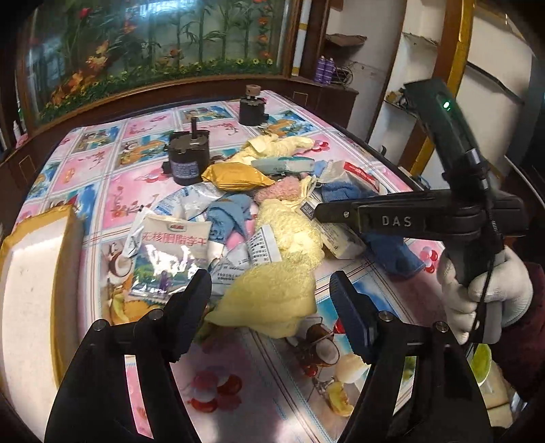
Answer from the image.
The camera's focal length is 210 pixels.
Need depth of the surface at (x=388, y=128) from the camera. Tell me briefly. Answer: 1.17 meters or so.
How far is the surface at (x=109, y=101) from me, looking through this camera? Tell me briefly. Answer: About 0.77 meters.
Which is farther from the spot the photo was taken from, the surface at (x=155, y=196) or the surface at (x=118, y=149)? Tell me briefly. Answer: The surface at (x=118, y=149).
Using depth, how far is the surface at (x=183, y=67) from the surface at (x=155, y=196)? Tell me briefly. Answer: About 1.18 meters apart.
